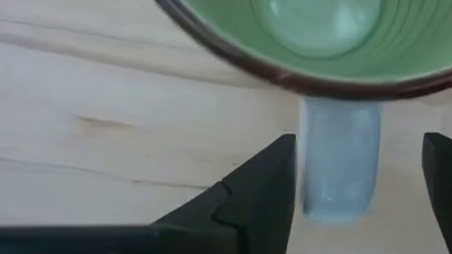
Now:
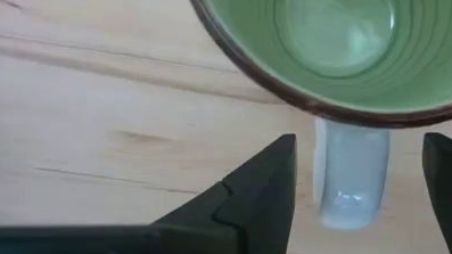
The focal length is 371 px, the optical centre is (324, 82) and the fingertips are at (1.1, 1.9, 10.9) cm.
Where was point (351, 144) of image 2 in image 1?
[335, 124]
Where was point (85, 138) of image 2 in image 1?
[39, 124]
